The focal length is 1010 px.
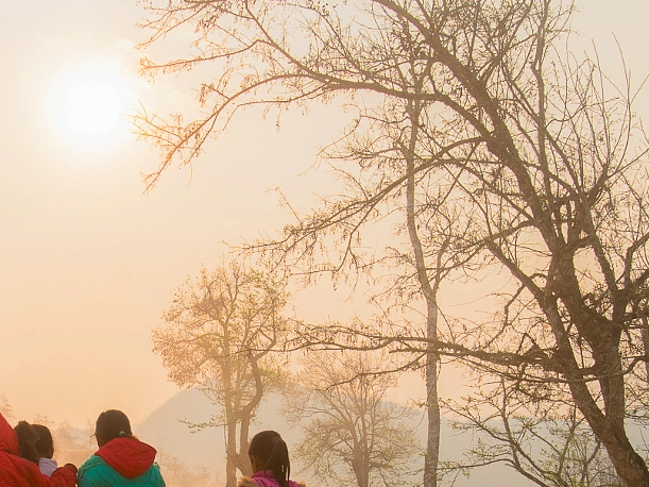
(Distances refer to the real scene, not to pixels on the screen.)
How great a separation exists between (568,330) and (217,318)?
1298 inches

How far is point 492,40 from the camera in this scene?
9.71 m

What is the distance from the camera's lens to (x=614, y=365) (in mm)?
8949

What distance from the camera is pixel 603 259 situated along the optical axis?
918cm

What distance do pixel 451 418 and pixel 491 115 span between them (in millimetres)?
4198

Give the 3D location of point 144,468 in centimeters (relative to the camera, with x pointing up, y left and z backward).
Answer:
(-149, 120, -659)

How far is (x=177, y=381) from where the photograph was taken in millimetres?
49425

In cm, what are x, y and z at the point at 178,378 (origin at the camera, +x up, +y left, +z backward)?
(-660, 727, -4912)

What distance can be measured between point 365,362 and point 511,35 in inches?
135

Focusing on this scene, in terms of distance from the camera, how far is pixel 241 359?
9.39m

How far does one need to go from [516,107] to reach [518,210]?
97cm

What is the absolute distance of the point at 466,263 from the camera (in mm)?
9543

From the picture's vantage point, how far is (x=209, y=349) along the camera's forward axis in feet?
147

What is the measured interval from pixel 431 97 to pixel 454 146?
511 mm

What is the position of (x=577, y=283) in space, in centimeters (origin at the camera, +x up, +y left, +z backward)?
(-36, -225, -932)

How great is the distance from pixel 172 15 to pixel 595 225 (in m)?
4.52

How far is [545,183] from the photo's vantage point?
929 cm

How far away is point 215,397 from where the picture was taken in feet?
155
